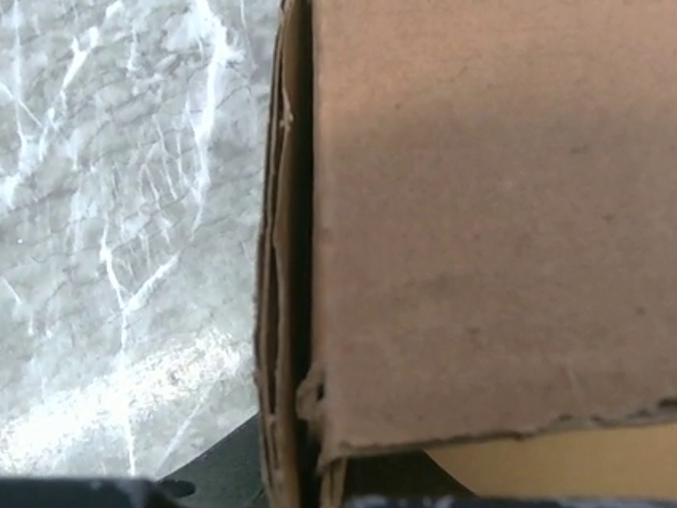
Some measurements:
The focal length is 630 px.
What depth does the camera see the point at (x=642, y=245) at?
approximately 72 mm
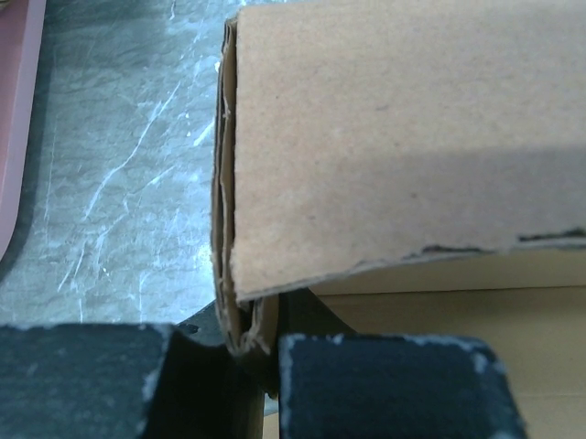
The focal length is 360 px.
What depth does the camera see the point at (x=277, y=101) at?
approximately 75 mm
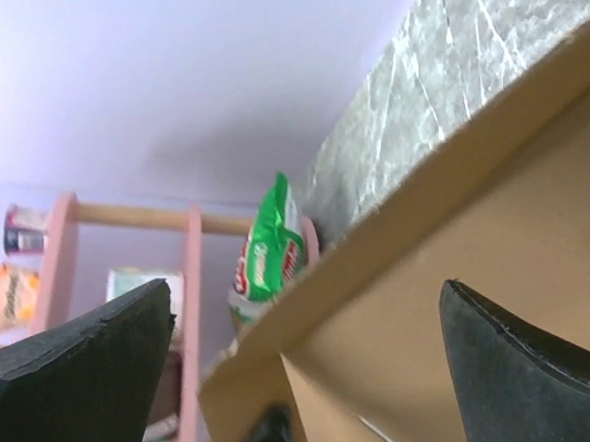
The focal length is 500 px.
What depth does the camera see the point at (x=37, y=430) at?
approximately 83 mm
